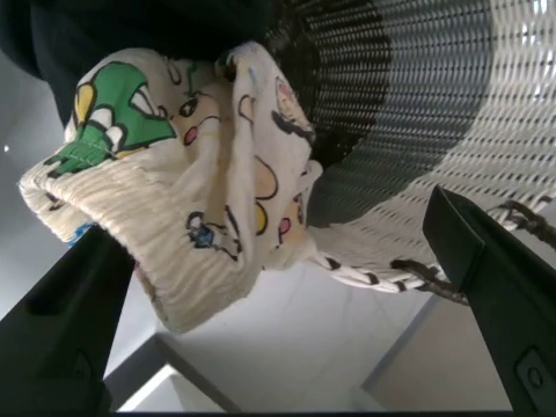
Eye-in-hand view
Looking through the camera, pixel (513, 93) is about 46.1 centimetres away.
Of pixel (363, 377) and pixel (327, 119), the one farther from the camera is pixel (363, 377).
The actual distance between pixel (333, 153) and pixel (513, 93) is close to 24.9 centimetres.
Depth comparison of pixel (229, 324) and pixel (333, 153): the farther is pixel (229, 324).
In this image, the depth of pixel (453, 145) is roughly 47.9 centimetres.
The distance of pixel (229, 324) from pixel (327, 119) is about 43.7 centimetres.
Pixel (492, 46) and pixel (453, 145) are 12.8 centimetres apart.
In this image, the depth of pixel (492, 46) is roughly 46.8 centimetres.
